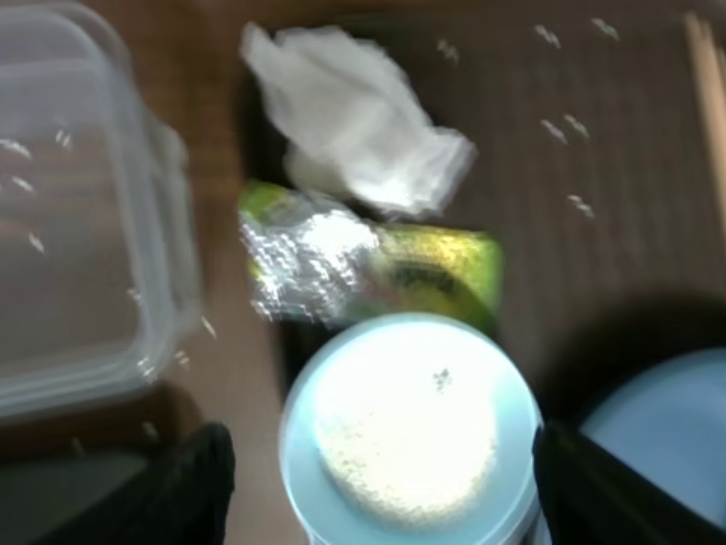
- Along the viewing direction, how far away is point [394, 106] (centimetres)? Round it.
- 24 cm.
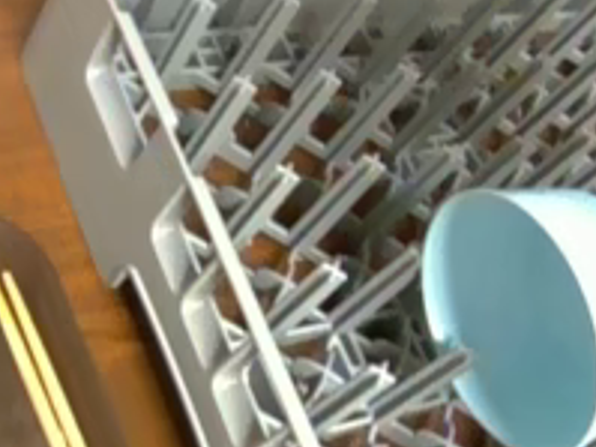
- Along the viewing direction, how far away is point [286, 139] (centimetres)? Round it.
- 56 cm.
